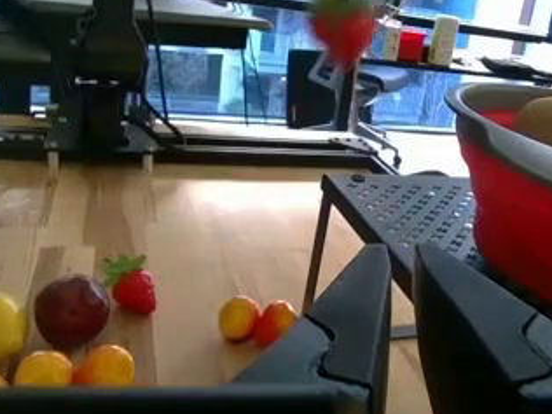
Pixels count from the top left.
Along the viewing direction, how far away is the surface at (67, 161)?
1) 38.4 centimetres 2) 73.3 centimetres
2
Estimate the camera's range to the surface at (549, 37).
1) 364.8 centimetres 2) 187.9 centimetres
1
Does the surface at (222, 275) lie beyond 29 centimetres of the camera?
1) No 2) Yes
2
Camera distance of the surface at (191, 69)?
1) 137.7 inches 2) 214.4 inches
1
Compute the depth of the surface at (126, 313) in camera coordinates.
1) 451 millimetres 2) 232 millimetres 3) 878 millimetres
1
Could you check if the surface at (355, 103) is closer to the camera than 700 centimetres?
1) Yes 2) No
1
